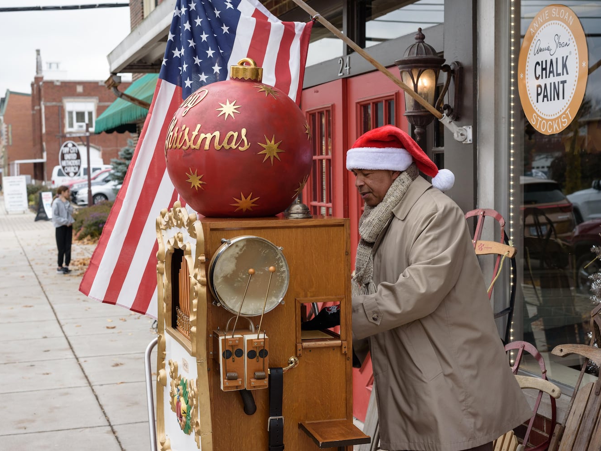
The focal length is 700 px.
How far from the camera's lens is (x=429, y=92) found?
4288mm

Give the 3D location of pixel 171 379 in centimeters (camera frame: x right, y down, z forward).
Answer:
(-52, 62, 283)

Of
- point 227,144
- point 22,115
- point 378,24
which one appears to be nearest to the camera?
point 227,144

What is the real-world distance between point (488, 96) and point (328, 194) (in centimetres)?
227

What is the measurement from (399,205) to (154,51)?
21.1ft

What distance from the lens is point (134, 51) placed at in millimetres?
7591

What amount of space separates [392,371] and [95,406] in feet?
13.0

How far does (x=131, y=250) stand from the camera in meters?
4.44

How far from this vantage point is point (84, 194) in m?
31.9

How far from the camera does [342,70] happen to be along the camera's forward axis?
5825mm

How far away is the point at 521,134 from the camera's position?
4204 millimetres

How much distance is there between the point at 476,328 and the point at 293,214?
87cm

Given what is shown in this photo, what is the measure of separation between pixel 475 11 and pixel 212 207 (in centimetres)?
258

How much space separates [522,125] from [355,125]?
1.78 meters

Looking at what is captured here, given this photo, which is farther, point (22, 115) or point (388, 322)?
point (22, 115)

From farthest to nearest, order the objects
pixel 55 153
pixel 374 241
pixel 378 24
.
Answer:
pixel 55 153
pixel 378 24
pixel 374 241

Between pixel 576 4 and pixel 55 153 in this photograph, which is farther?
pixel 55 153

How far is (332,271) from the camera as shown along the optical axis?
2.44m

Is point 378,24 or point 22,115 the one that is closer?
point 378,24

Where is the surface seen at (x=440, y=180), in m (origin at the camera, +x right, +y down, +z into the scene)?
(0.59, -0.19, 2.96)

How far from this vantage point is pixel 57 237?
44.6ft

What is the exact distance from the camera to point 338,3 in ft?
19.4

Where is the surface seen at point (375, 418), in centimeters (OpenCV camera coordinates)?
(40, 104, 381)
